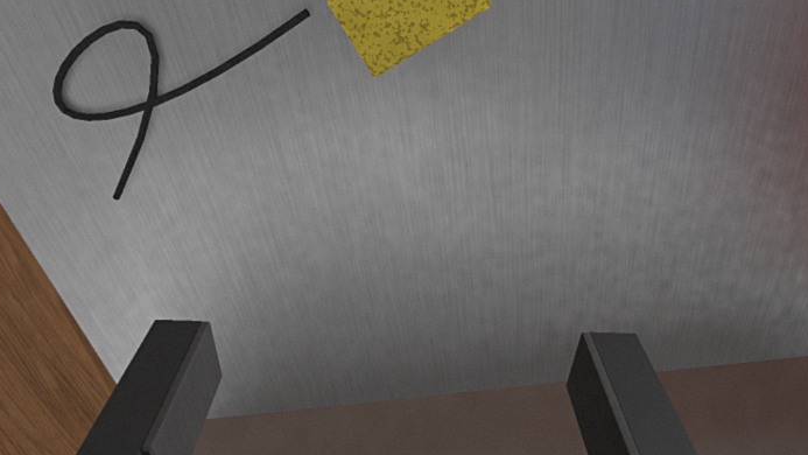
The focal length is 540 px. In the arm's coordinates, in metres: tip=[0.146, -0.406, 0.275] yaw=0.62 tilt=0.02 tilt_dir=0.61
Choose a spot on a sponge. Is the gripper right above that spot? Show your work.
Sponge: at (404, 11)
Where the gripper would land: (394, 38)
Error right in the image ≈ 0.007 m
Error up in the image ≈ 0.016 m
Image right, in the arm's axes = (cos(yaw), sin(yaw)) = (cos(0.62), sin(0.62)) = (0.814, 0.581)
Image up, in the arm's axes = (-sin(yaw), cos(yaw)) = (-0.581, 0.814)
Move = error right × image right + error up × image up = 0.007 × (0.814, 0.581) + 0.016 × (-0.581, 0.814) = (-0.004, 0.017) m
New position = tip + move = (0.146, -0.406) + (-0.004, 0.017) = (0.142, -0.389) m
Length of the move = √((-0.004)² + 0.017²) = 0.017 m
Lined up (within 0.02 m)? 0.017 < 0.02, so yes
